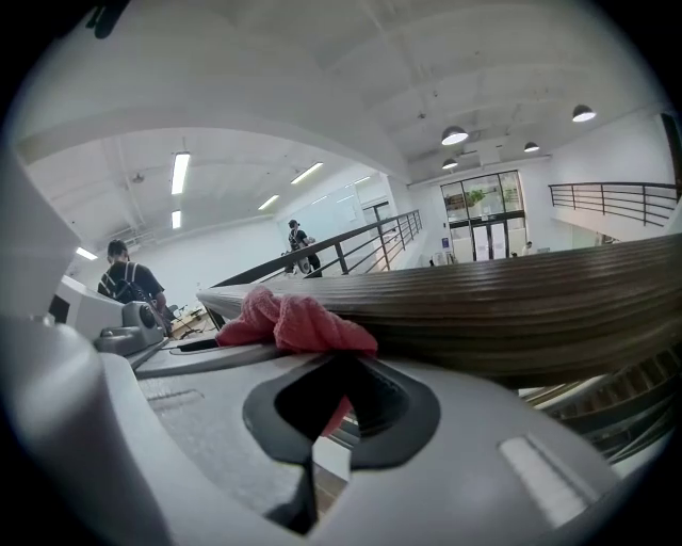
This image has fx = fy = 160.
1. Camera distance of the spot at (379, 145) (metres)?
I'd estimate 3.00m.
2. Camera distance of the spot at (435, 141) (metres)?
I'd estimate 4.21m.
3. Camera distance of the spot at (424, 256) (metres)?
I'd estimate 7.02m.
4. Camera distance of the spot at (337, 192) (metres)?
I'd estimate 4.90m.
